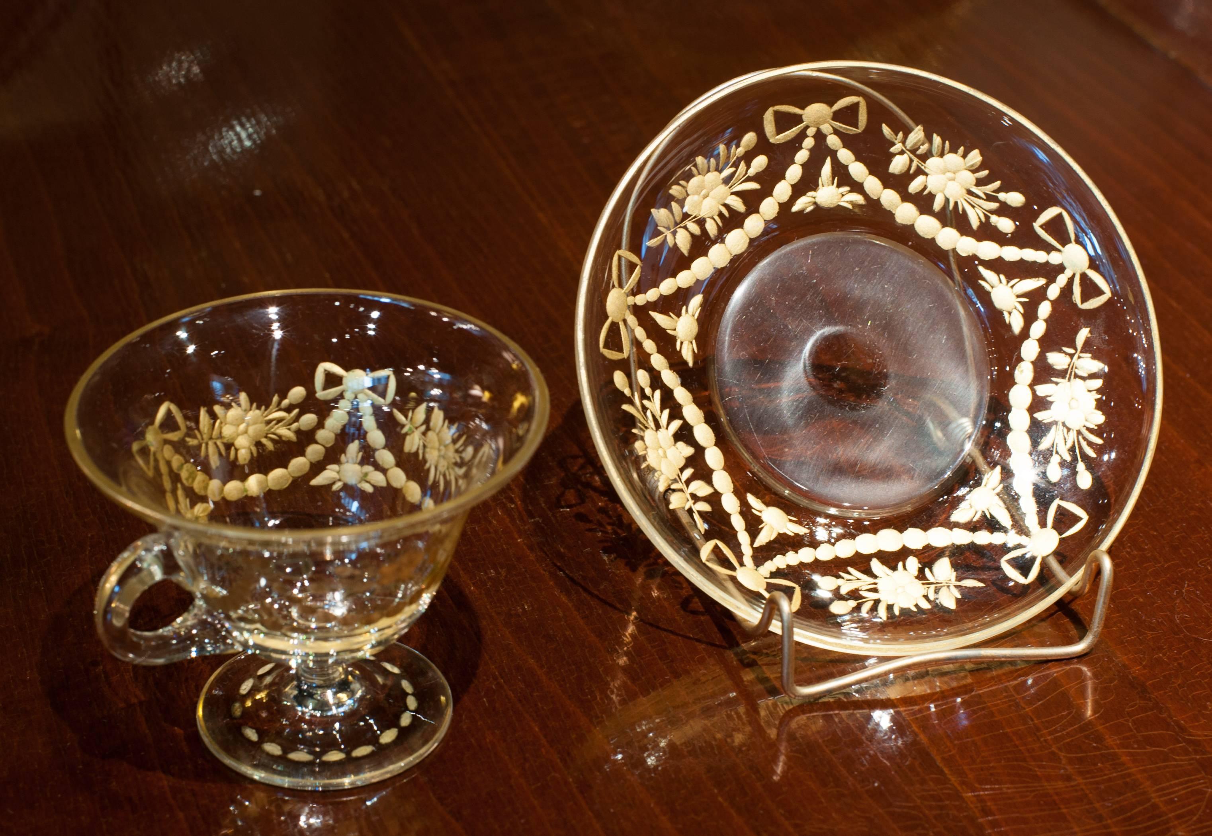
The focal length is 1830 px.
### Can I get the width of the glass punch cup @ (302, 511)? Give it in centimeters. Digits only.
11.0

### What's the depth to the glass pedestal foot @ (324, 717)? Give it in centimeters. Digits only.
40.5

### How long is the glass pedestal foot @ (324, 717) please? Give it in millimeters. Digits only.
56

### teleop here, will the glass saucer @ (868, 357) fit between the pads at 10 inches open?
Yep.

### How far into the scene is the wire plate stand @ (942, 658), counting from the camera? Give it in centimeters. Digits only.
42.5

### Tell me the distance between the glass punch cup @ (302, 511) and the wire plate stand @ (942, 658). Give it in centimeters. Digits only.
15.2

